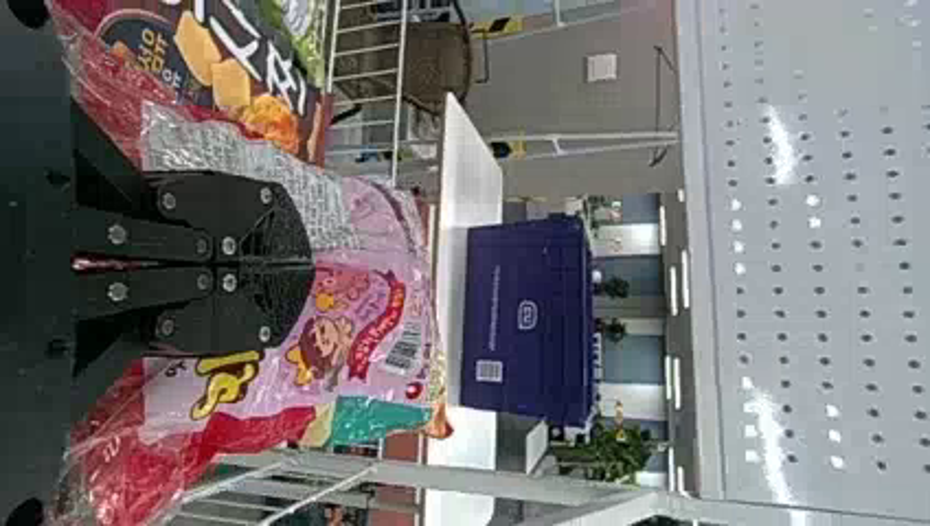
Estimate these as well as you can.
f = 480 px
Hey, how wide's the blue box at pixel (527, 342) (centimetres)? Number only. 33.0
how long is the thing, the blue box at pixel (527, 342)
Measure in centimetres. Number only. 49.9
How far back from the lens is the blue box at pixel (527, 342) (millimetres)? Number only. 1221
